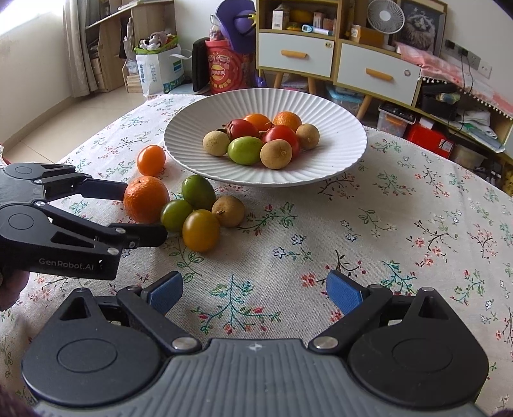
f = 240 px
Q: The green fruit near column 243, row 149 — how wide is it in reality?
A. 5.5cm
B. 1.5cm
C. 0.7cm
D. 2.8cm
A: D. 2.8cm
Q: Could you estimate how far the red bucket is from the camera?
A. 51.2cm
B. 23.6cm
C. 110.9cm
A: C. 110.9cm
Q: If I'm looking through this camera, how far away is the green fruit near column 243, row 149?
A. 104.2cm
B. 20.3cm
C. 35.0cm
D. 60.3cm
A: B. 20.3cm
